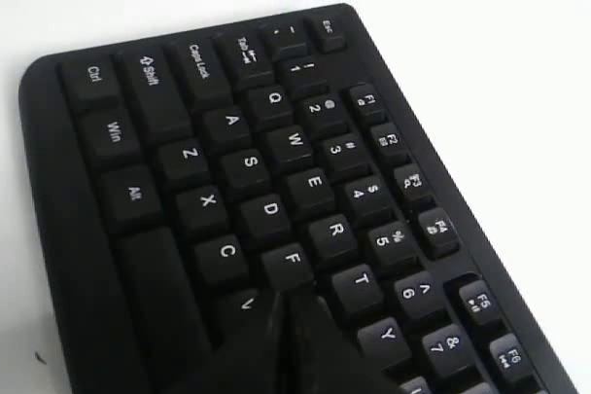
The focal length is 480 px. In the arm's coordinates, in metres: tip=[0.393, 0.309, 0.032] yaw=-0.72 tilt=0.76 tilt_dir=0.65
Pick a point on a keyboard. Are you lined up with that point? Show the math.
Keyboard: pixel (212, 147)
Spot straight below the gripper: (267, 357)
Error right in the image ≈ -0.021 m
Error up in the image ≈ 0.071 m
Image right, in the arm's axes = (cos(yaw), sin(yaw)) = (cos(-0.72), sin(-0.72)) = (0.752, -0.659)
Image up, in the arm's axes = (-sin(yaw), cos(yaw)) = (0.659, 0.752)
Move = error right × image right + error up × image up = -0.021 × (0.752, -0.659) + 0.071 × (0.659, 0.752) = (0.031, 0.067) m
New position = tip + move = (0.393, 0.309) + (0.031, 0.067) = (0.424, 0.376) m
Length of the move = √(0.031² + 0.067²) = 0.074 m
Lined up (within 0.02 m)? 0.074 ≥ 0.02, so no
